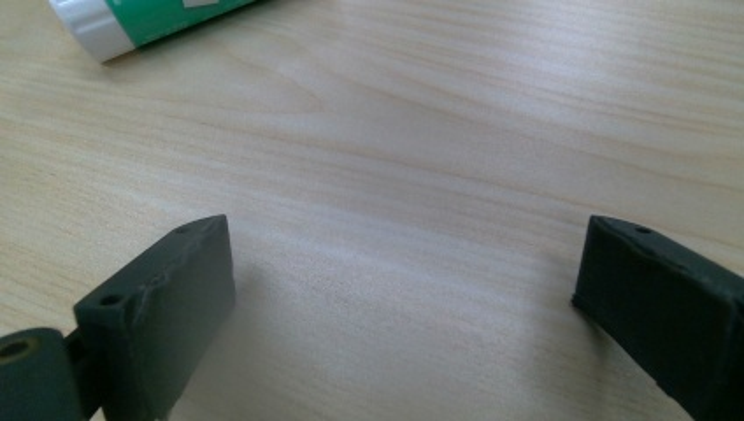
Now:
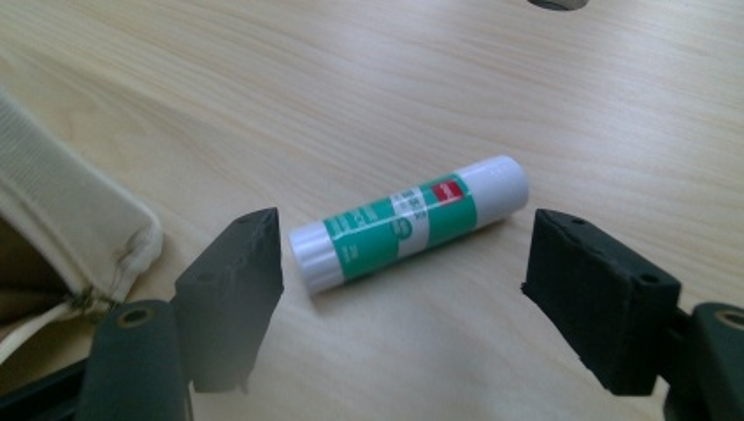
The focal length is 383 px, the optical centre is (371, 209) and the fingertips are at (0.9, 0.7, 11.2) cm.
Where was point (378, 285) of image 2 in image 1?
[176, 49]
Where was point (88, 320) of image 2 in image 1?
out of view
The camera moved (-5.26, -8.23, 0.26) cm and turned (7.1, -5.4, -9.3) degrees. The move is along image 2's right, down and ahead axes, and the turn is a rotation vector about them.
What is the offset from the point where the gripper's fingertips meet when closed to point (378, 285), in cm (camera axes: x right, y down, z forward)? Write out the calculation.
In image 1: (176, 49)
Lens distortion: small
With the camera's turn undone = (176, 49) rotated by (-7.1, 5.4, 9.3) degrees = (249, 83)
Parallax in y = 83 - 285 = -202 px
Pixels from centre = 83 - 209 = -126 px
Depth = (focal length * move down - pixels from centre * move ahead) / parallax = (383 * (-8.23) - (-126) * 0.26) / (-202) = (-3152.09 - (-32.76)) / (-202) = -3119.33 / (-202) = 15.4 cm
Right of the camera = (x - centre x) * depth / focal length = (378 - 371) * 15.4 / 383 = 0.3 cm
Down from the camera = (y - centre y) * depth / focal length = (285 - 209) * 15.4 / 383 = 3.1 cm
Offset = (right, down, depth) - fingertips = (0.3, 3.1, 15.4) - (0.9, 0.7, 11.2) = (-0.6, 2.4, 4.2) cm
Would closing now pinch that exact spot? no
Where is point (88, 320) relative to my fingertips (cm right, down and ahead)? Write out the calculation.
In image 1: out of view, so can't triangulate
Depth by eye ~ 14.4 cm
Right of the camera ~ -10.8 cm
Down from the camera ~ 4.2 cm
Offset = (right, down, depth) - fingertips = (-10.8, 4.2, 14.4) - (0.9, 0.7, 11.2) = (-11.7, 3.5, 3.2) cm
Would closing now pinch that exact spot? no
